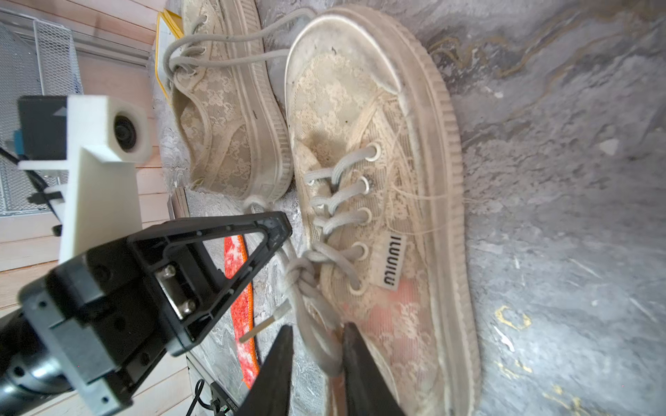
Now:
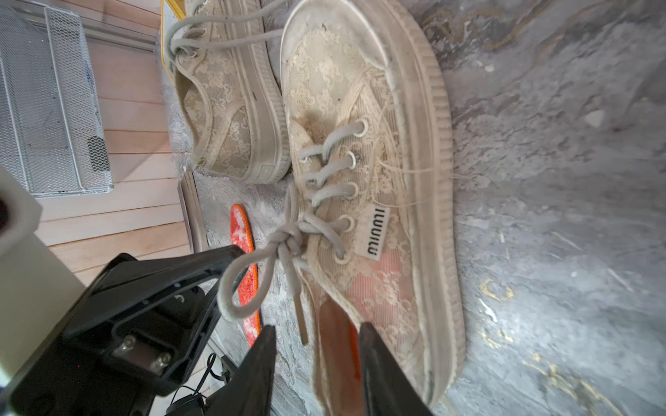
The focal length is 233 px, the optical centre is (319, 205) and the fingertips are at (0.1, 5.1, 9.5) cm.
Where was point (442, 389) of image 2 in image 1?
out of view
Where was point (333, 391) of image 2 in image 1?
out of view
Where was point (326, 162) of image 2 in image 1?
[337, 187]
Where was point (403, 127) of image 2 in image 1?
[418, 152]
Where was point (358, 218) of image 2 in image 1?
[373, 246]
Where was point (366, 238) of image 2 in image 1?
[382, 267]
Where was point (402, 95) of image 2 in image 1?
[416, 120]
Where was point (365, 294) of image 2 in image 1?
[383, 328]
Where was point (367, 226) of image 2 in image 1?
[383, 254]
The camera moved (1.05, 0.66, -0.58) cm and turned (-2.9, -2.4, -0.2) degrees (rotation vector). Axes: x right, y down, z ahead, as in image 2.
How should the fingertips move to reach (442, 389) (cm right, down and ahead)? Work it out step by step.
In image 1: out of view, so can't triangulate
Depth by eye ≈ 12.9 cm
Right of the camera ≈ 6.8 cm
Down from the camera ≈ 9.6 cm
Offset = (right, down, depth) − fingertips = (6.8, 9.6, 12.9) − (0.1, 5.1, 9.5) = (6.7, 4.5, 3.4) cm
Between the fingers? no
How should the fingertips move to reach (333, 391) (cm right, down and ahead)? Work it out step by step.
In image 1: out of view, so can't triangulate
Depth by eye ≈ 12.9 cm
Right of the camera ≈ 0.8 cm
Down from the camera ≈ 9.6 cm
Offset = (right, down, depth) − fingertips = (0.8, 9.6, 12.9) − (0.1, 5.1, 9.5) = (0.7, 4.5, 3.4) cm
Between the fingers? no
